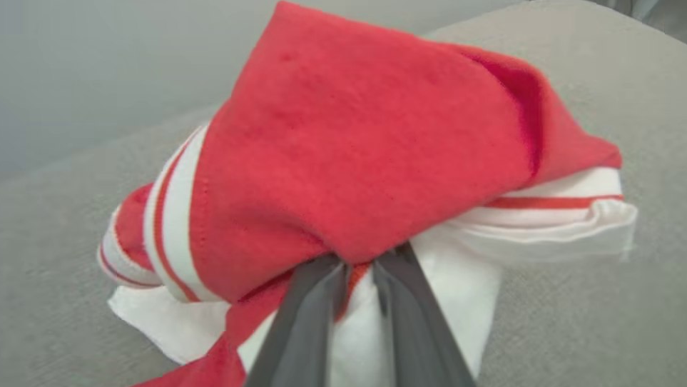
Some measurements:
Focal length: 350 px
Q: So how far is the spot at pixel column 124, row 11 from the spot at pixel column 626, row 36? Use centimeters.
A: 66.2cm
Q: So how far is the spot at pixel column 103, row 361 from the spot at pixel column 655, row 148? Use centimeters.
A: 45.5cm
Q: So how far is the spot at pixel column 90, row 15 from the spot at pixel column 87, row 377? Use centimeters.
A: 42.8cm
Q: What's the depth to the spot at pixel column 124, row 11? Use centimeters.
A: 42.6cm
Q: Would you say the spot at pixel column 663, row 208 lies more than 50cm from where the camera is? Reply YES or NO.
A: NO
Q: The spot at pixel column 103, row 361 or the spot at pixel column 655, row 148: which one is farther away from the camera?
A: The spot at pixel column 655, row 148
